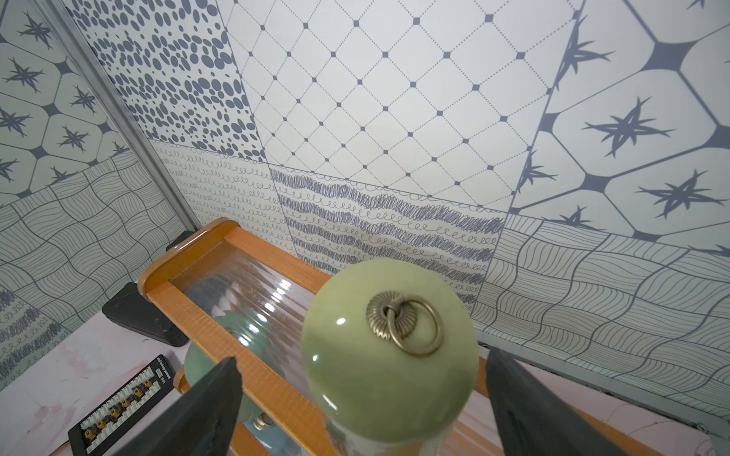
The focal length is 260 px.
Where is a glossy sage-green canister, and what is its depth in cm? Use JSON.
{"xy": [391, 396], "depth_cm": 9.2}
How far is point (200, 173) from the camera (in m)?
0.610
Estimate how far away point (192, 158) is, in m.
0.587
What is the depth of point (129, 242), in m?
0.657
